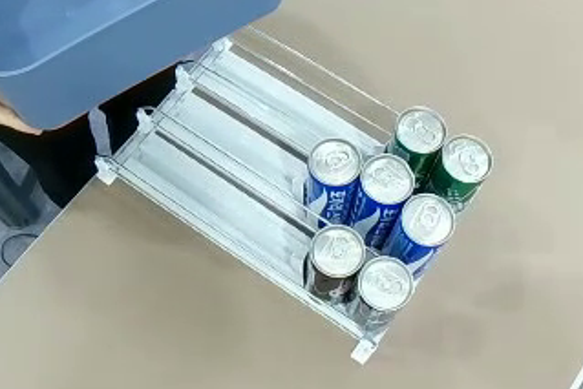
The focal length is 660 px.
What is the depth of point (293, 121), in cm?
78.2
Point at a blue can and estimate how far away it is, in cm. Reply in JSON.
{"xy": [423, 231], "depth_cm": 58.6}
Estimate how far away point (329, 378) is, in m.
0.69
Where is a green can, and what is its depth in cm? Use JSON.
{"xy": [459, 172], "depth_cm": 60.3}
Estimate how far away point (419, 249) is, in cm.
60.3
